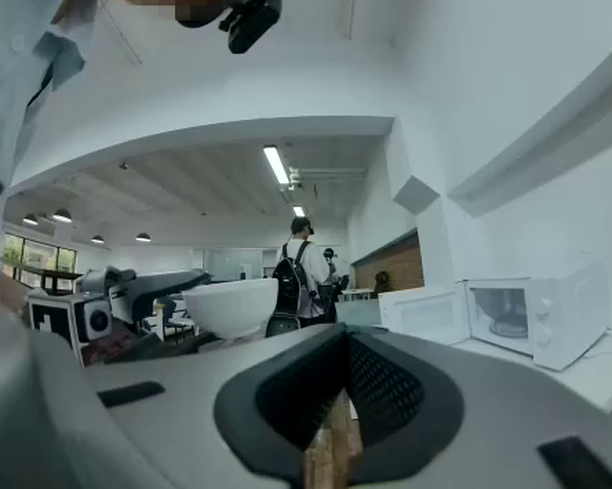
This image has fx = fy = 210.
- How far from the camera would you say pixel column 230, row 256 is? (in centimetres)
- About 561.3 cm.
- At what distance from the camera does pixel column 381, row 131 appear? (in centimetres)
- About 133.5 cm.
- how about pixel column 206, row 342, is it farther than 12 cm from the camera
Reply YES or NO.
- YES.
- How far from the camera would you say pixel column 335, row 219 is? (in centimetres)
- About 577.0 cm.
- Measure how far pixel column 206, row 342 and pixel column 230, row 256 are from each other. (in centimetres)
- About 573.9 cm.
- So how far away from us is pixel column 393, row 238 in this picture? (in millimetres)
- About 2053 mm.
